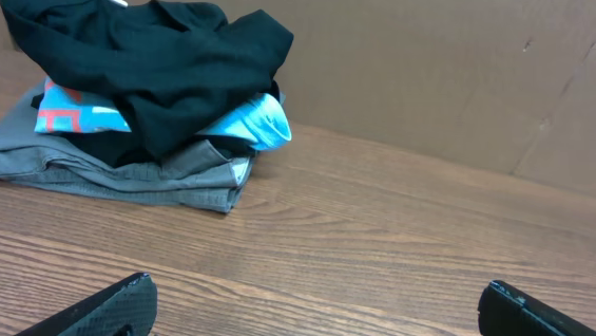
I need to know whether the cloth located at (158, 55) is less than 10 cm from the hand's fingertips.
no
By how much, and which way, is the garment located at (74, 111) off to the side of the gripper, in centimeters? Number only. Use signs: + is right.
-23.7
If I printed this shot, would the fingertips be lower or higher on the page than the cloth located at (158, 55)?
lower
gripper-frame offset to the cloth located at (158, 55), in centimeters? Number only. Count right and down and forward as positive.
[-15.2, -3.0, 26.4]
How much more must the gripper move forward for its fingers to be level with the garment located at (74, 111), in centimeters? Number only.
24.6
